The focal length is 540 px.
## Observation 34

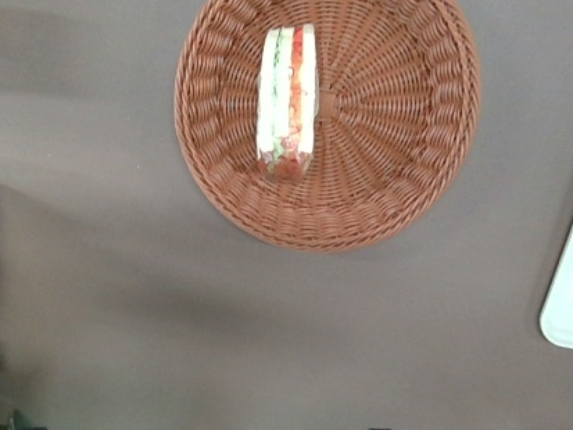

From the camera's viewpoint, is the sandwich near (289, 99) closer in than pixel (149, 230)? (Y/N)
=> Y
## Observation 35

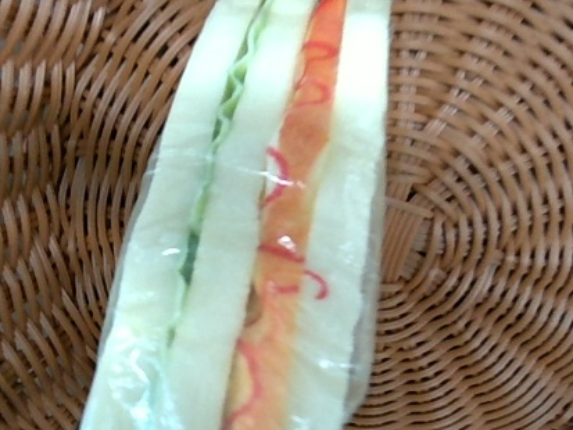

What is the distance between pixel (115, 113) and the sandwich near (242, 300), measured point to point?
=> 94 millimetres
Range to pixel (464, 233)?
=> 186 millimetres
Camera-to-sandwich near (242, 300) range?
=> 112 millimetres
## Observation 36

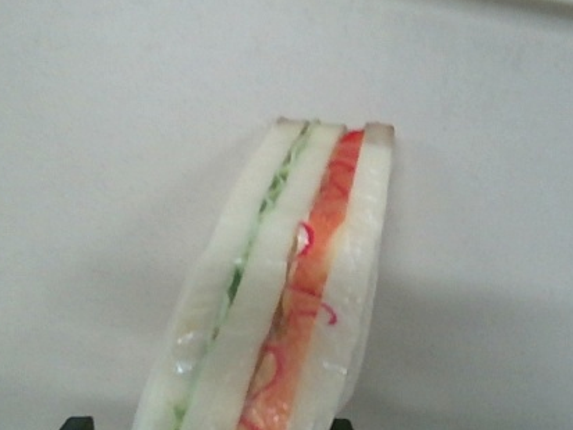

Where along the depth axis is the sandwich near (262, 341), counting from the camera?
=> 138 millimetres
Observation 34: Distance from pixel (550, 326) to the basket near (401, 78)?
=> 331 millimetres
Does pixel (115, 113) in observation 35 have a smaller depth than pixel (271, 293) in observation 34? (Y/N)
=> Y
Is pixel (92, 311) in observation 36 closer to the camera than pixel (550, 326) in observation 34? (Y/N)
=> Y
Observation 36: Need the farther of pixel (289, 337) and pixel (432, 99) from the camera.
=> pixel (432, 99)
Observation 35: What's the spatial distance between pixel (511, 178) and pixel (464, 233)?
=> 23 millimetres
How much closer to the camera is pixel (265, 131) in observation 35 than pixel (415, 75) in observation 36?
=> 86 millimetres
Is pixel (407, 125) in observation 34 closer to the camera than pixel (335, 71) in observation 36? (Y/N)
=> N
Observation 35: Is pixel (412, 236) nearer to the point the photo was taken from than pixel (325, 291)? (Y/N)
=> N
